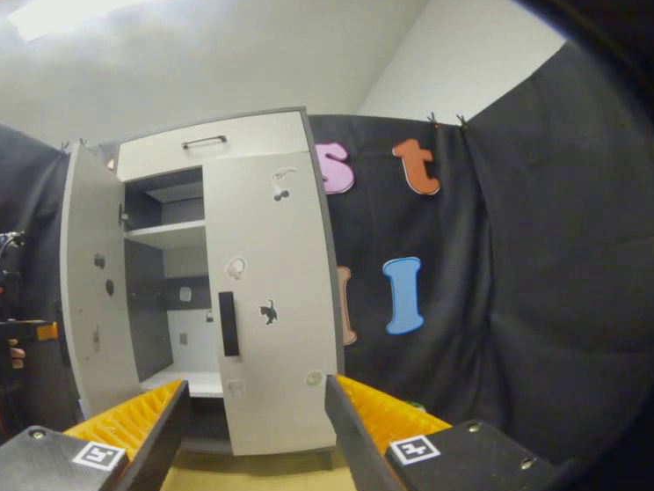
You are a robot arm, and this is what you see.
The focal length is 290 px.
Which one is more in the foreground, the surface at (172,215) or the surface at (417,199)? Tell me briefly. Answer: Closer: the surface at (172,215)
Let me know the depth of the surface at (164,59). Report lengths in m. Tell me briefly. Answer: Depth: 1.45 metres.
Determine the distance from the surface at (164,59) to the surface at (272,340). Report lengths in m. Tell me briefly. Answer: Just about 2.31 metres.
